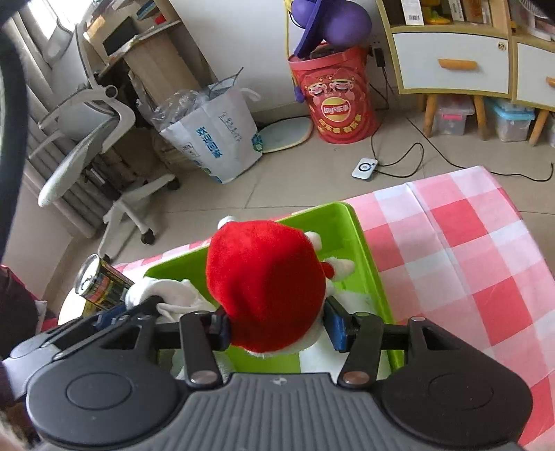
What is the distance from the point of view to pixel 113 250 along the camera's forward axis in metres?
1.125

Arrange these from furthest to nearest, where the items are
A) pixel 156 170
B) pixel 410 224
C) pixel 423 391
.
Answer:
pixel 156 170
pixel 410 224
pixel 423 391

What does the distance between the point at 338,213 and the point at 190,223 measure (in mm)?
844

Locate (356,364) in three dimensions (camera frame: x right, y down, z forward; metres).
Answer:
(0.021, 0.033, 0.062)

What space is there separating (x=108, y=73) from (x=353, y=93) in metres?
1.012

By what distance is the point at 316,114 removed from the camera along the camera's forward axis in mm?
858

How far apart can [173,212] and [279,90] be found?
724 mm

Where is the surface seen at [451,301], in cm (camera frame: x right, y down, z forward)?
(16.0, 5.7, 19.7)

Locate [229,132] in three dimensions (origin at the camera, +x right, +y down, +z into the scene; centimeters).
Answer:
(-19.1, -41.1, 90.8)

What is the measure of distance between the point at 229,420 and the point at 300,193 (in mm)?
817

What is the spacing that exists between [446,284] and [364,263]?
0.095 m

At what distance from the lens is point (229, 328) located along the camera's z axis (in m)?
0.104

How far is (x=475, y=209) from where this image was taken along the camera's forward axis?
237 mm

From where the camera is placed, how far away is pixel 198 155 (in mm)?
952

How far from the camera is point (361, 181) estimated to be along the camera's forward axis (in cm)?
75.8

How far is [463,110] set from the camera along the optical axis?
60.9cm

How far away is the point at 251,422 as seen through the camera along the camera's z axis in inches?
1.67

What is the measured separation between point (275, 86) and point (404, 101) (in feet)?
1.837

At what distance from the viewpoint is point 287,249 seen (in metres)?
0.108

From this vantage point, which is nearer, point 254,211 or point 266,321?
point 266,321

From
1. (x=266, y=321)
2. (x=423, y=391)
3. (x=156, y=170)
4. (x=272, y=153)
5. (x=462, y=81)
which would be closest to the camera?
(x=423, y=391)

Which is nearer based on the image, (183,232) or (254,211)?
(254,211)

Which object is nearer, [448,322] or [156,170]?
[448,322]
